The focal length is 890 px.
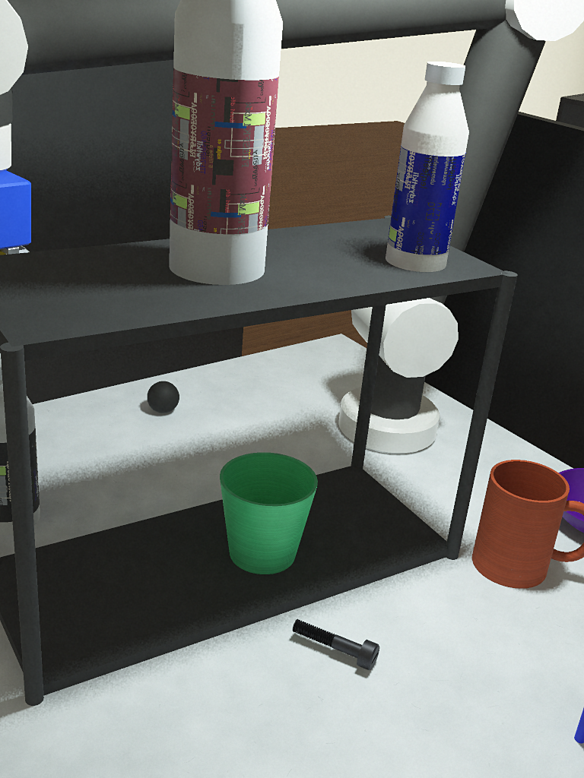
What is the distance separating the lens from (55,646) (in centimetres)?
72.6

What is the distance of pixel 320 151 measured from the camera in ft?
18.873

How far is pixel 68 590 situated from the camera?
787 millimetres

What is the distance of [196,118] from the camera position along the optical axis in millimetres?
627

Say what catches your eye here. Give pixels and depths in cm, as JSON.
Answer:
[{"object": "ball", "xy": [163, 396], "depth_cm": 108.3}, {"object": "bolt", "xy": [341, 643], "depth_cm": 75.0}]

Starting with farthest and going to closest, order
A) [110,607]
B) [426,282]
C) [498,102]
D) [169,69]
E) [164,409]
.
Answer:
[169,69], [164,409], [498,102], [110,607], [426,282]

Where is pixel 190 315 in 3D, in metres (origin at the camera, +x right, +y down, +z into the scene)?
(-0.071, -0.051, 0.621)

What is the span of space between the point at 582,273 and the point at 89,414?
0.683 m

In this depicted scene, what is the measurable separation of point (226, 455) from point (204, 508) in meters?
0.126

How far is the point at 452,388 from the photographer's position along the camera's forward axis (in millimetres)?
1466

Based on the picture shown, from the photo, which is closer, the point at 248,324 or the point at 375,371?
the point at 248,324

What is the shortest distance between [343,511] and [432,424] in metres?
0.201

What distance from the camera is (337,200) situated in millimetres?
4721

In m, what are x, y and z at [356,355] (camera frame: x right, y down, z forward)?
(0.094, -0.050, 1.310)

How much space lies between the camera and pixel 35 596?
640 mm

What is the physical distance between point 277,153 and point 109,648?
5.143m

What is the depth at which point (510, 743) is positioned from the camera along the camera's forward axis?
69.0cm

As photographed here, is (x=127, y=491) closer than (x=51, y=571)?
No
